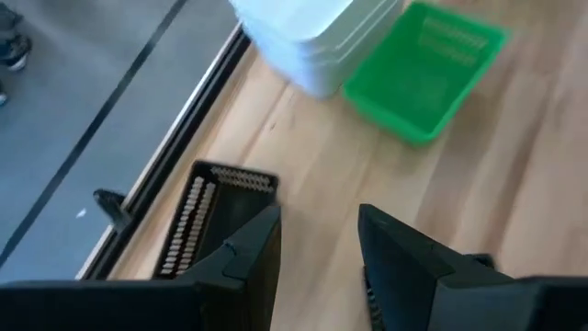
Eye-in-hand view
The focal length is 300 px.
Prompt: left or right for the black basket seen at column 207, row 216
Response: left

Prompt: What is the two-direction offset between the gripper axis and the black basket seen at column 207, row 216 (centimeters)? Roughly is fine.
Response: left: 13 / down: 13

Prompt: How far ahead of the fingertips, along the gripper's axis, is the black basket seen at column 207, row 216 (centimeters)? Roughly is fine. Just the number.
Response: 24

